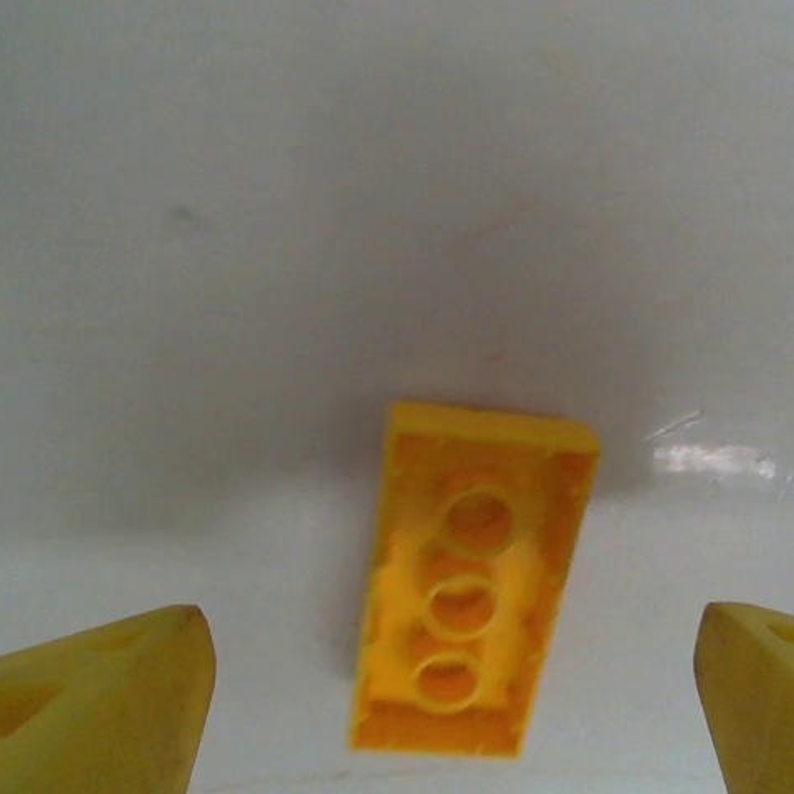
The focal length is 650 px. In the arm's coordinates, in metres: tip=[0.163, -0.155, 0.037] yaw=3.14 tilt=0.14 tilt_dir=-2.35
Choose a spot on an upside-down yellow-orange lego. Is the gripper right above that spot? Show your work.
Upside-down yellow-orange lego: pixel (475, 606)
Going straight down, the gripper lands at: (446, 594)
Error right in the image ~ 0.005 m
Error up in the image ~ -0.005 m
Image right, in the arm's axes = (cos(yaw), sin(yaw)) = (cos(3.14), sin(3.14)) = (-1.000, 0.002)
Image up, in the arm's axes = (-sin(yaw), cos(yaw)) = (-0.002, -1.000)
Move = error right * image right + error up * image up = 0.005 * (-1.000, 0.002) + (-0.005) * (-0.002, -1.000) = (-0.005, 0.005) m
New position = tip + move = (0.163, -0.155) + (-0.005, 0.005) = (0.158, -0.150) m
Length of the move = sqrt((-0.005)**2 + 0.005**2) = 0.007 m
Lined up (within 0.02 m)? 0.007 < 0.02, so yes
